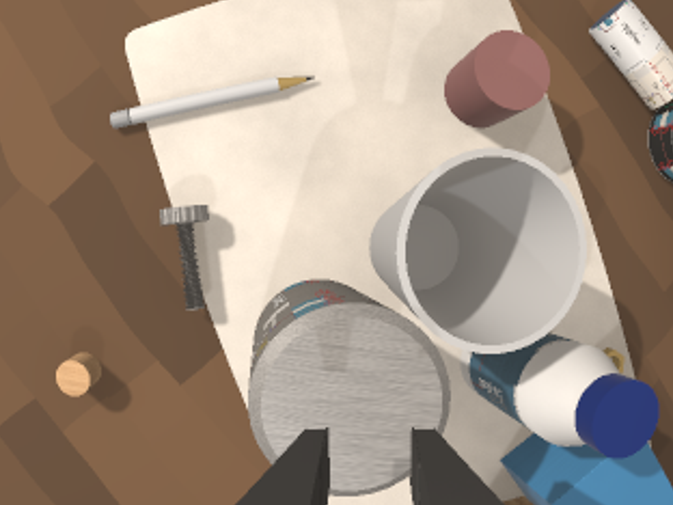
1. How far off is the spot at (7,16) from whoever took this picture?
0.281 meters
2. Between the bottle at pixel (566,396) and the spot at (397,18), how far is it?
0.213 meters
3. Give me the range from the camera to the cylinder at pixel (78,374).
0.270 meters
